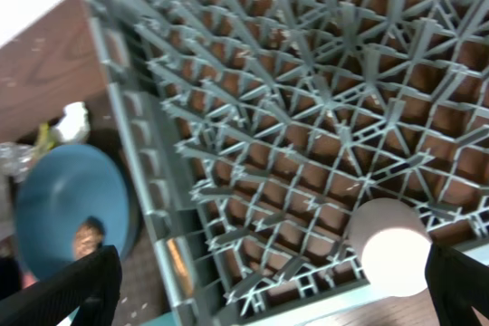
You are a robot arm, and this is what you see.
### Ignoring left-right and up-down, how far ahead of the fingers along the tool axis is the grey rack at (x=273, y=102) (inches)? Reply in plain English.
The approach-axis offset between the TCP and the grey rack at (x=273, y=102) is 10.7 in.

